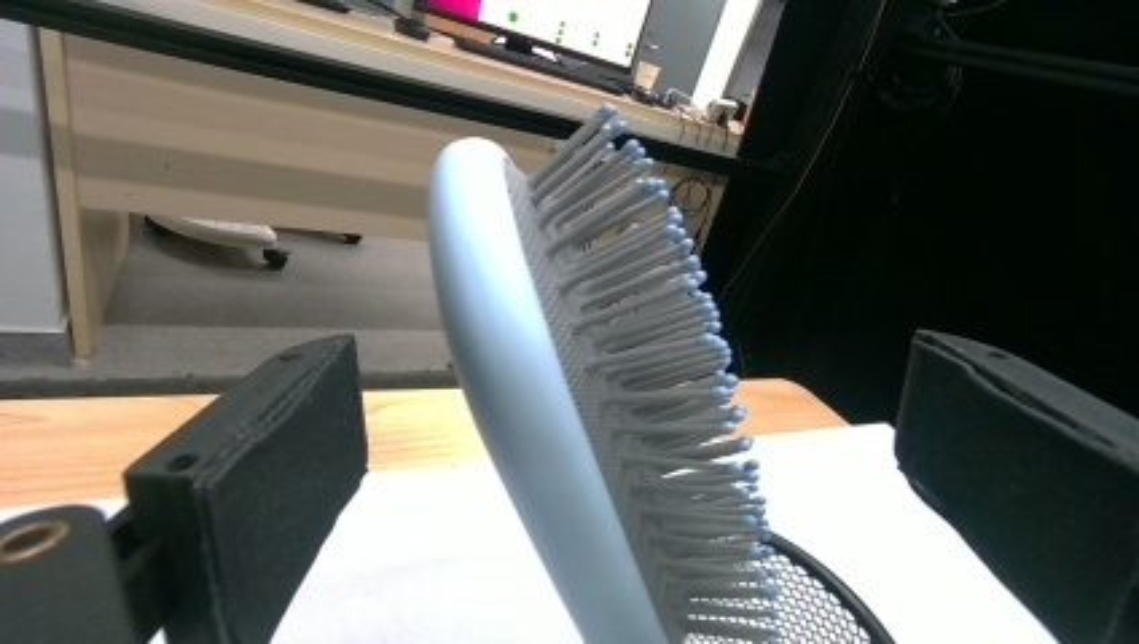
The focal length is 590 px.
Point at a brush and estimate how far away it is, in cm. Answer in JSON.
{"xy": [592, 352], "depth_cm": 7.6}
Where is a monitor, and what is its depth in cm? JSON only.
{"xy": [592, 30], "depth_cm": 158.1}
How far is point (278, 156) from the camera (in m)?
1.147
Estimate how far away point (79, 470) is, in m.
0.269
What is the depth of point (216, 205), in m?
1.157
